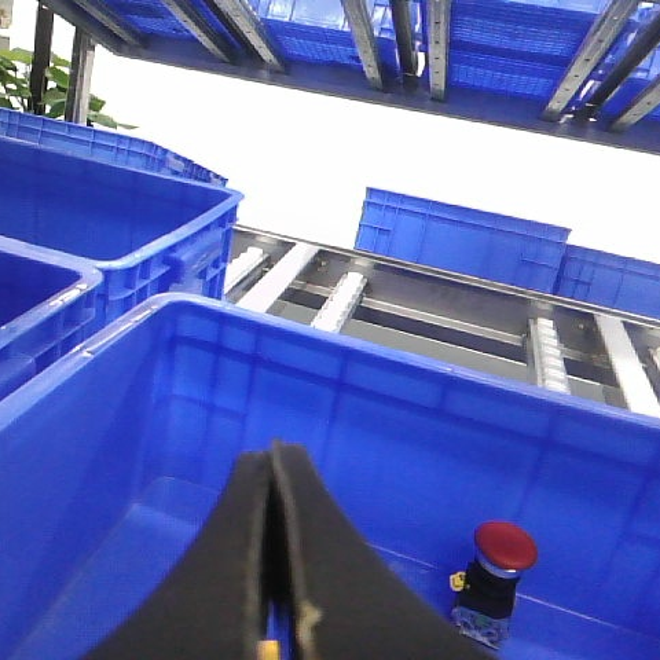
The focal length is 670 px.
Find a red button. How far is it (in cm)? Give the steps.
Location: (505, 543)
Edges: (477, 545), (535, 545)
Span in pixels = 535 − 477 = 58 px
Real span ≈ 3.5 cm
Depth = focal length × real span ÷ span in pixels = 670 × 3.5 ÷ 58 = 40.4 cm
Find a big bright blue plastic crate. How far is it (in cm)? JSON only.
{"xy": [29, 535], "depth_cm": 36.3}
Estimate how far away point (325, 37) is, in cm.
117.5
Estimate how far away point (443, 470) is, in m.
0.453
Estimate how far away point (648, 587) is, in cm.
43.5
